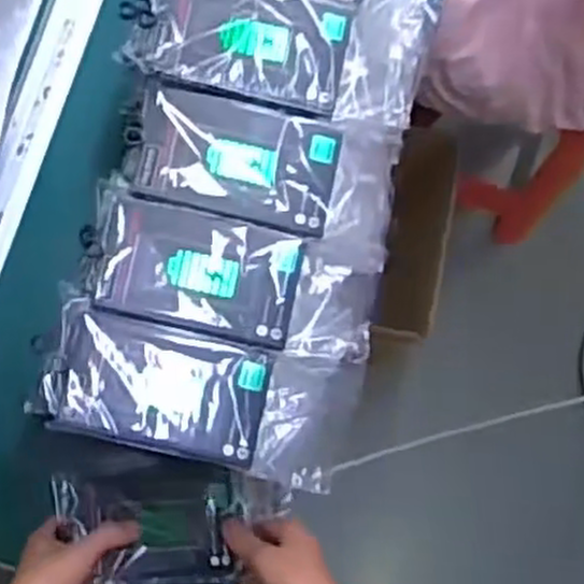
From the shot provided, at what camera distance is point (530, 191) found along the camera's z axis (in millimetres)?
1454

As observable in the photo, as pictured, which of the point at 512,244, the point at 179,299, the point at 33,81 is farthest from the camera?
the point at 512,244

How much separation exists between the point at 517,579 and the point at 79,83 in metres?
1.237

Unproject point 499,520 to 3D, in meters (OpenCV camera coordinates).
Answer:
(0.387, 0.428, 1.577)

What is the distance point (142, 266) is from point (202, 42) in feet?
0.531

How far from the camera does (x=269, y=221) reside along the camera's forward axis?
582 mm

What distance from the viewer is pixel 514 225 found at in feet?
4.898

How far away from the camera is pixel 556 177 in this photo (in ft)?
4.657

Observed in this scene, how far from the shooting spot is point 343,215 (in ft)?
2.033

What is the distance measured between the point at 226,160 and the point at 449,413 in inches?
43.05

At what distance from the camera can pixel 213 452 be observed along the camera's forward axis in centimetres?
55.4

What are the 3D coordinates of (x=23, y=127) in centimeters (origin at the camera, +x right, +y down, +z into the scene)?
(-24.0, -14.6, 74.8)

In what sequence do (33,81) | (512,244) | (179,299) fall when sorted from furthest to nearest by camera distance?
(512,244)
(33,81)
(179,299)

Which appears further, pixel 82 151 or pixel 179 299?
pixel 82 151

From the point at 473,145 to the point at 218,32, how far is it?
0.996m

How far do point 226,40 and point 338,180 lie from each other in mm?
123

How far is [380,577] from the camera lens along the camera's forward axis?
1621 mm

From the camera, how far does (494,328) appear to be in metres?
1.547

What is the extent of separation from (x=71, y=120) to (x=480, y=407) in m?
1.037

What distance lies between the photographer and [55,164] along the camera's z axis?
76.0cm

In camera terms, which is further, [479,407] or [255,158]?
[479,407]

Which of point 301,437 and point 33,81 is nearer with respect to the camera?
point 301,437

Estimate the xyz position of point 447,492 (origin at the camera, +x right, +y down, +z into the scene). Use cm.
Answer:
(29.4, 38.1, 159.4)
